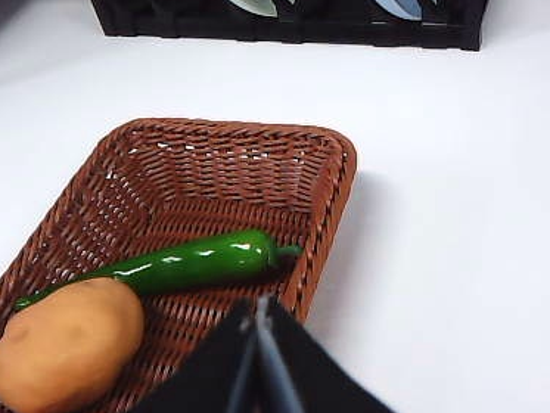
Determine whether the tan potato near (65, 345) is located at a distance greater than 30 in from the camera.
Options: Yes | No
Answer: No
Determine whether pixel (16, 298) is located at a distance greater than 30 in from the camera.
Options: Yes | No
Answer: No
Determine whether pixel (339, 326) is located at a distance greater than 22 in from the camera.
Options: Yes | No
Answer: No
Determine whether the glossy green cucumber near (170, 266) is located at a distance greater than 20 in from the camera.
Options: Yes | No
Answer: No
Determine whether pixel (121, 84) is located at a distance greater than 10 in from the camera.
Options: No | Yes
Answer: Yes
